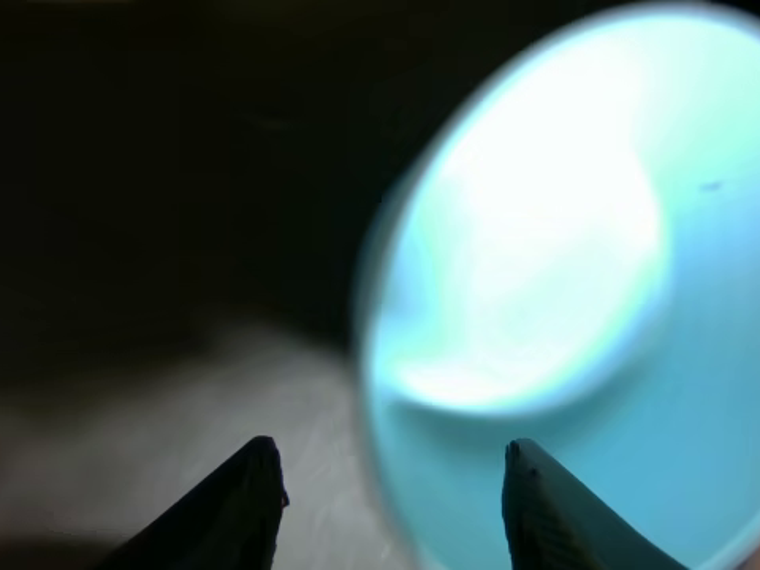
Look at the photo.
Query: Is the light-blue bowl located at (619, 300) on the gripper's right or left side?
Result: right
